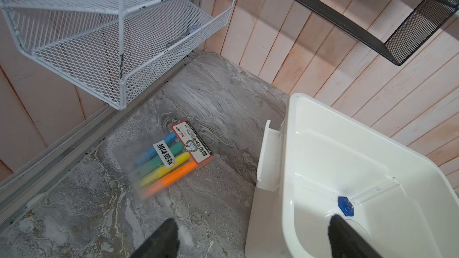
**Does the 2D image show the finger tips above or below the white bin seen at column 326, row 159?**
Below

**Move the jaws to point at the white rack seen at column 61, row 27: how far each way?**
229 millimeters left, then 79 millimeters up

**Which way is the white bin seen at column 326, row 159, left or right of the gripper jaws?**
Right

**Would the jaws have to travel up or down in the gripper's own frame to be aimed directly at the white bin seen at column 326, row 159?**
Down

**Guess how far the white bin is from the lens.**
Approx. 392 millimeters

